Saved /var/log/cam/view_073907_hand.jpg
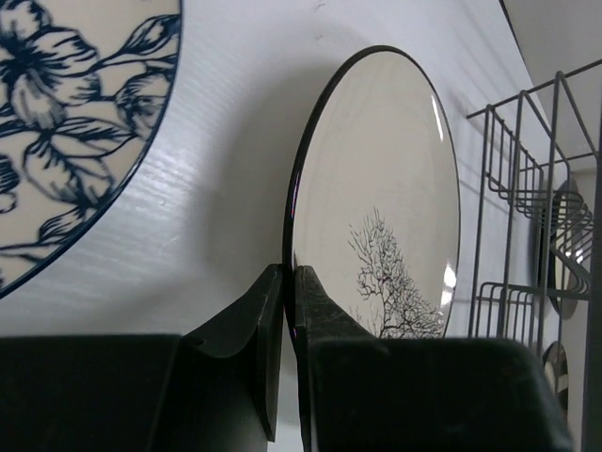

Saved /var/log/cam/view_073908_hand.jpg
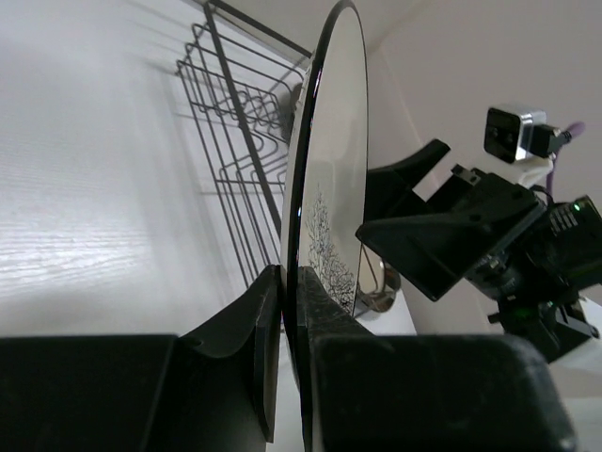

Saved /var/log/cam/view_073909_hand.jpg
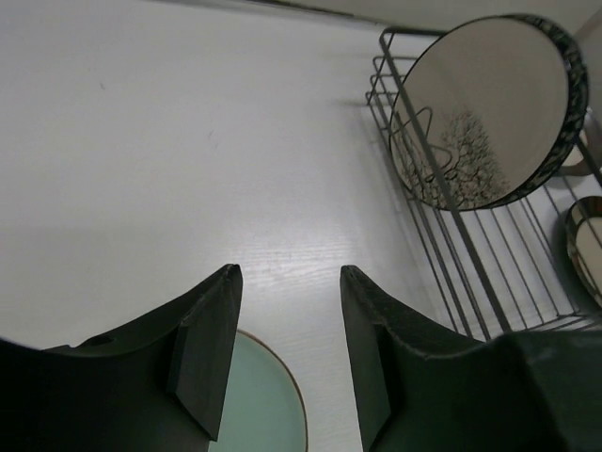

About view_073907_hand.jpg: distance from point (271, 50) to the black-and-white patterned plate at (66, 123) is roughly one hundred two millimetres
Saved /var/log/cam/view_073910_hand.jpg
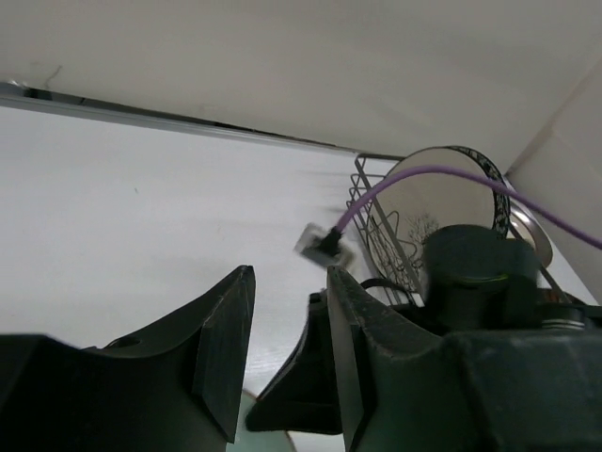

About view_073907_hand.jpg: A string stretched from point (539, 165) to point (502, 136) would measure one hundred seventy millimetres.
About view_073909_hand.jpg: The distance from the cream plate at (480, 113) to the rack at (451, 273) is one hundred ninety-four millimetres.
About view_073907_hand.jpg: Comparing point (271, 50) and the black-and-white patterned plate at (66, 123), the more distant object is point (271, 50).
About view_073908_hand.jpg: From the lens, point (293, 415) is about four hundred forty-four millimetres away.
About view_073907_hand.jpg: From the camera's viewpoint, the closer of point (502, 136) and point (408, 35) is point (408, 35).
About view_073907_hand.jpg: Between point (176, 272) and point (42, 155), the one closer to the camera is point (42, 155).
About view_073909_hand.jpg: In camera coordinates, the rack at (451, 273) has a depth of four hundred sixty-five millimetres.
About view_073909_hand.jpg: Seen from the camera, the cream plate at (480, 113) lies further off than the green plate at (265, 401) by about sixty-four millimetres.
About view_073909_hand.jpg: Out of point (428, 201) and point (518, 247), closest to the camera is point (428, 201).
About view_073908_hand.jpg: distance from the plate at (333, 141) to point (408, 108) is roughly seven hundred sixty-three millimetres
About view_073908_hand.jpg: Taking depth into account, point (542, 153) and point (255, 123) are four hundred twenty-four millimetres apart.
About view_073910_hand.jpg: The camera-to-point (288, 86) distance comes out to six hundred seventy-two millimetres.
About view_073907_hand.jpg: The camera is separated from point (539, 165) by five hundred thirty-eight millimetres.
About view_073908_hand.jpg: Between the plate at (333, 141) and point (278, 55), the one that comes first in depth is the plate at (333, 141).
